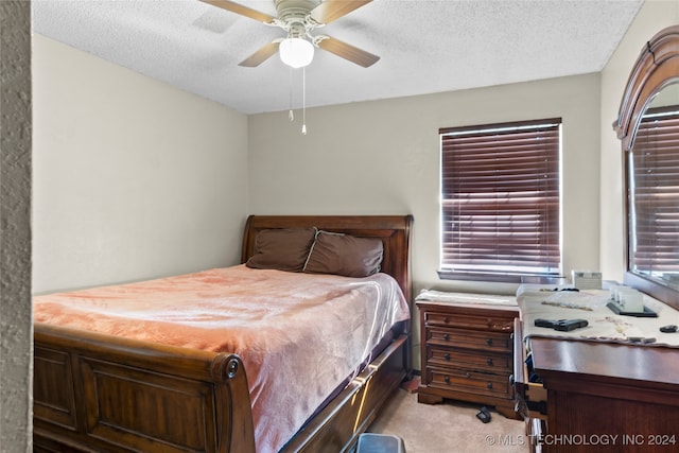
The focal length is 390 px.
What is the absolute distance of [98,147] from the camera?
2580 millimetres

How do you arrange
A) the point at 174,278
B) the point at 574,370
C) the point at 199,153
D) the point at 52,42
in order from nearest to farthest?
the point at 574,370 → the point at 52,42 → the point at 174,278 → the point at 199,153

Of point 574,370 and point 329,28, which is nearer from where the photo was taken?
point 574,370

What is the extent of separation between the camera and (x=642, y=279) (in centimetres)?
176

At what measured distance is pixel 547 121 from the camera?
113 inches

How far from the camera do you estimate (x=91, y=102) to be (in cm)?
254

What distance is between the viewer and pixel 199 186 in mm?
3395

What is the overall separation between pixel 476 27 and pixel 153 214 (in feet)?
8.34

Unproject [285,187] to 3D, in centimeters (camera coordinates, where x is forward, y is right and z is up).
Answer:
(379, -52, 38)

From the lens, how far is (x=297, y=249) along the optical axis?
328 centimetres

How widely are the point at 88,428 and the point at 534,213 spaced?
2.95 metres

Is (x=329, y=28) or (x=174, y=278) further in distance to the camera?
(x=174, y=278)

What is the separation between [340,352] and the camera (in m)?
1.91

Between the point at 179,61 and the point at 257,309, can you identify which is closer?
the point at 257,309

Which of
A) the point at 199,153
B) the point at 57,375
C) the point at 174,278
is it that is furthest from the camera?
the point at 199,153

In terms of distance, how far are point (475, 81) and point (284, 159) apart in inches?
72.3

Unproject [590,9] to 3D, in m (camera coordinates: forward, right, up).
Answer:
(1.97, 1.27, 1.10)

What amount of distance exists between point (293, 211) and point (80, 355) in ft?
8.07

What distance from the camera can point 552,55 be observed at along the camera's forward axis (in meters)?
2.51

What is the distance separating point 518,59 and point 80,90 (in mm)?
2842

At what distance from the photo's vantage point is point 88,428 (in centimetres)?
145

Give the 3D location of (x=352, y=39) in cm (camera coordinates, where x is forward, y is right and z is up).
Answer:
(232, 8, 112)

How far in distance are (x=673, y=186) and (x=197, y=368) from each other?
181cm
